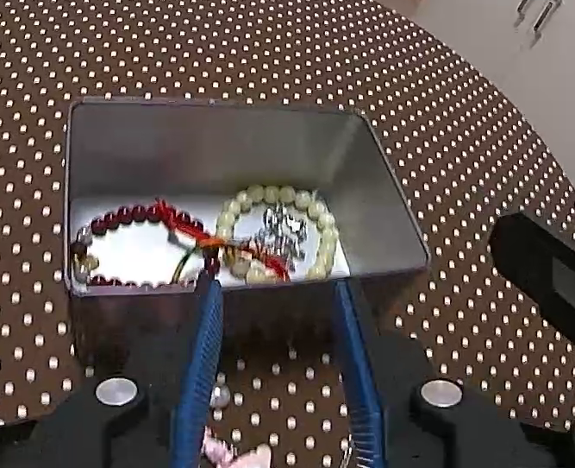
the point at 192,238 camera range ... 25.7 centimetres
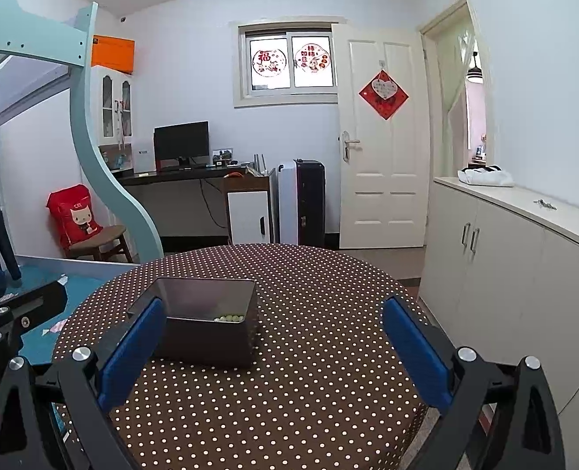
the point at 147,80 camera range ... 194.7 centimetres
